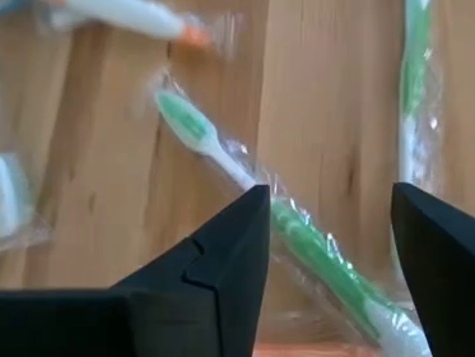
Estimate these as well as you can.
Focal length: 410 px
<question>Before approaching the toothbrush seen at column 380, row 316, how far must I move horizontally and vertically to be lined up?</question>
<answer>right 0.021 m, then down 0.069 m</answer>
<question>the depth at the toothbrush seen at column 380, row 316?</question>
<answer>0.159 m</answer>
